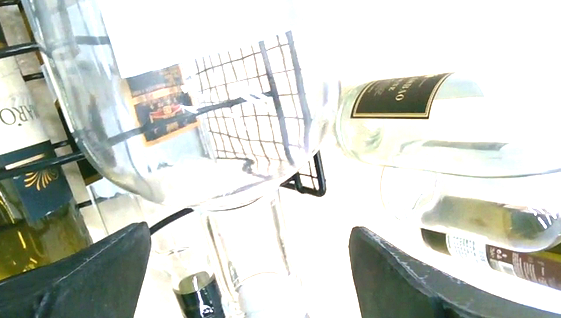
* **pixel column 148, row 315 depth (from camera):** 28.5 centimeters
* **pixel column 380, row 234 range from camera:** 43.4 centimeters
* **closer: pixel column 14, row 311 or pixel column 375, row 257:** pixel column 14, row 311
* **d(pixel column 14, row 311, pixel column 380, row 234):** 40.5 centimeters
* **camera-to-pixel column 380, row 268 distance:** 10.9 centimeters
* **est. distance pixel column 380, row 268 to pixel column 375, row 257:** 0.6 centimeters
